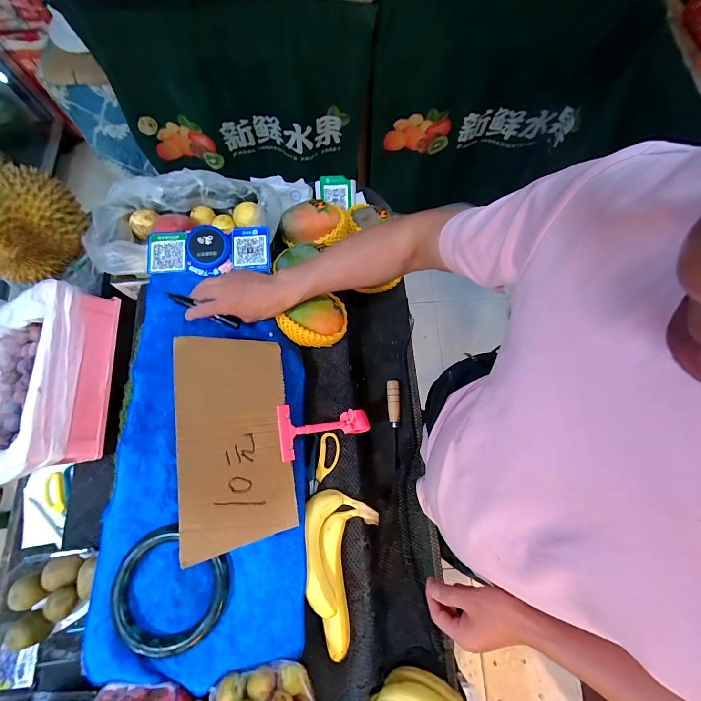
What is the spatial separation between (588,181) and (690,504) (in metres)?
0.22

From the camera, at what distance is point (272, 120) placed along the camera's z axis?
1.32 meters

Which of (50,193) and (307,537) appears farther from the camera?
(50,193)

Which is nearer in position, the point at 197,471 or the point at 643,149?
the point at 643,149

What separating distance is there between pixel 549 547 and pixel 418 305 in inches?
56.36

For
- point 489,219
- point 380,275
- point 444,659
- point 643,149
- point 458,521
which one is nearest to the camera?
point 643,149

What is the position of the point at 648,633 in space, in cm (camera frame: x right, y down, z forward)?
(18.8, 17.9, 20.3)

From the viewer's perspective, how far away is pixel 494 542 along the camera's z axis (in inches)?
13.71

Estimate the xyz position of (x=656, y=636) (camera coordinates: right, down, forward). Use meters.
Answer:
(0.189, 0.177, 0.199)

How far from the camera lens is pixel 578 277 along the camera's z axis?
0.777 feet

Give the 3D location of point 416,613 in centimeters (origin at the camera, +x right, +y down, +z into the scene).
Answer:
(11.7, 47.0, 57.7)

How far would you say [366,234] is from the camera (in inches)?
18.00

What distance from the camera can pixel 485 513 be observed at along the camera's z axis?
354 millimetres

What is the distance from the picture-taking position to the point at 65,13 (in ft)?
3.60

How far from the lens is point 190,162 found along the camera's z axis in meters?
1.57

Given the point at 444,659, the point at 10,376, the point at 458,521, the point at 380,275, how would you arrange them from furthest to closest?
1. the point at 10,376
2. the point at 444,659
3. the point at 380,275
4. the point at 458,521

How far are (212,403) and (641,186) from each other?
19.28 inches

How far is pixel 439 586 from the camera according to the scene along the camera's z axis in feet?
1.46

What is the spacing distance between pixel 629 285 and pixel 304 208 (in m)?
0.55

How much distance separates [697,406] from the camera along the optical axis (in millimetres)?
170

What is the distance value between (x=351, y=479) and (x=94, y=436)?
1.469 ft

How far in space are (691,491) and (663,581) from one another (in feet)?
0.20

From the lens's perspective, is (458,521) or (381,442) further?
(381,442)
